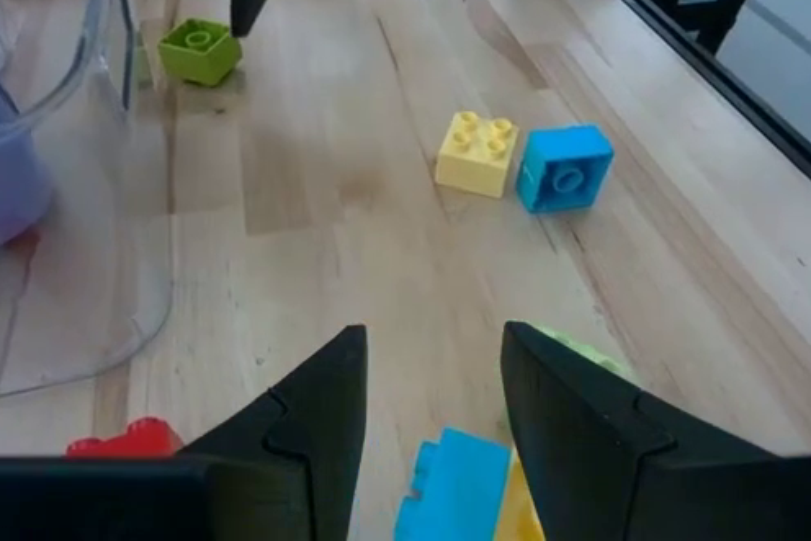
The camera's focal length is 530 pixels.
1. If this photo is mirrored horizontally, which side of the blue block @ x=569, y=154 will the green block @ x=198, y=48 be on, right or left?
[a] right
[b] left
a
2. Suppose a robot labels objects in order along a horizontal pass, and the green block @ x=198, y=48 gets a later label than the yellow block @ x=474, y=156. Did it start at the left or right?
[a] right
[b] left
a
3. Treated as a south-up map, would the green block @ x=198, y=48 lie to the north of the yellow block @ x=474, y=156?
[a] no
[b] yes
a
4. Starting from the middle of the photo, should the arm slide right or left to touch the blue block @ x=569, y=154?
[a] right
[b] left
a
5. In pixel coordinates where y counts downward from the top row, which of the yellow block @ x=474, y=156 or the green block @ x=198, y=48 has the smaller y value?
[a] the green block
[b] the yellow block
a
